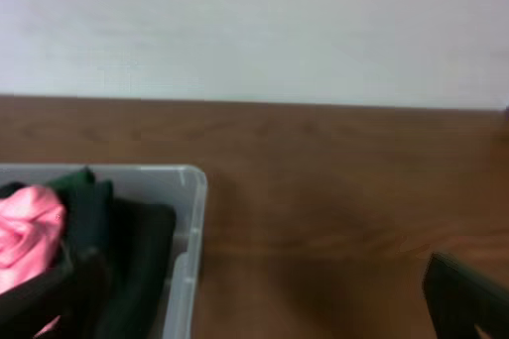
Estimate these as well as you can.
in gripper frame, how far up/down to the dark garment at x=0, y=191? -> Go 112 millimeters down.
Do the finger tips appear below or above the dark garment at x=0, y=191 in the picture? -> The finger tips appear below the dark garment at x=0, y=191 in the picture.
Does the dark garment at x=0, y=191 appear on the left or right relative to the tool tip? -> Hmm, left.
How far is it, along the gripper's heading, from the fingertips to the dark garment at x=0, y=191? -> 239 millimeters or so.
